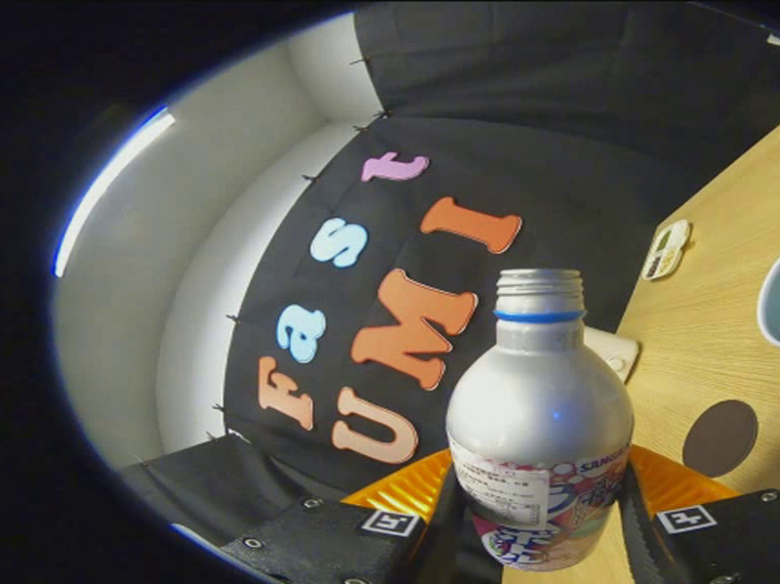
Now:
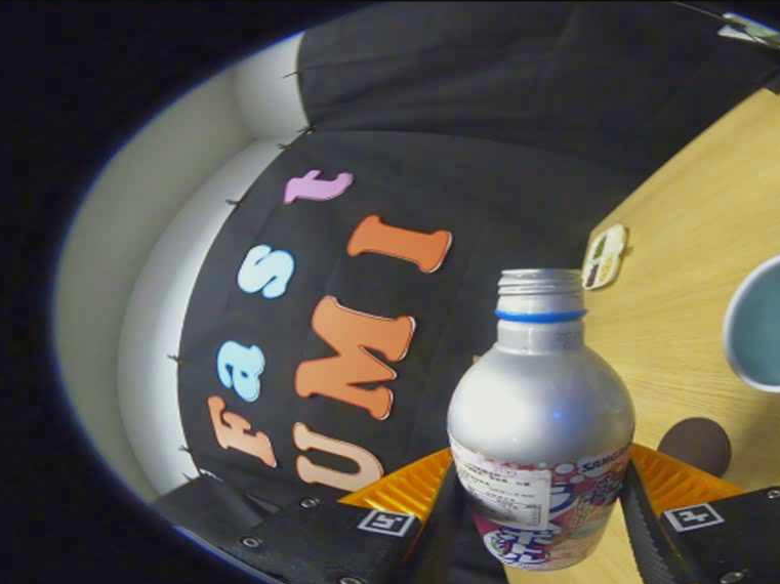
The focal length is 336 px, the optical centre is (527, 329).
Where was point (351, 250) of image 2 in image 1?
[423, 228]
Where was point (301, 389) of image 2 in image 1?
[357, 355]
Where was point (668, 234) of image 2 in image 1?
[726, 230]
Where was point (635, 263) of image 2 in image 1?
[696, 256]
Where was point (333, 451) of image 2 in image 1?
[374, 418]
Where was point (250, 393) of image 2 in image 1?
[305, 355]
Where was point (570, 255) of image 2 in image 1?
[635, 247]
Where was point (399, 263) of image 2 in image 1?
[469, 243]
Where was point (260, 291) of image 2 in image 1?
[331, 260]
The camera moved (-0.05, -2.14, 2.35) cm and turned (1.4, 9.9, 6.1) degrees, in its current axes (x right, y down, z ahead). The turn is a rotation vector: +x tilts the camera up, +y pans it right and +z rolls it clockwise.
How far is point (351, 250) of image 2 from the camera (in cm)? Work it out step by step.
Same point in image 1: (423, 228)
Lens distortion: too large to triangulate
Depth ≈ 68.1 cm
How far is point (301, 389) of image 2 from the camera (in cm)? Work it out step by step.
Same point in image 1: (357, 355)
Lens distortion: too large to triangulate
Depth ≈ 66.4 cm
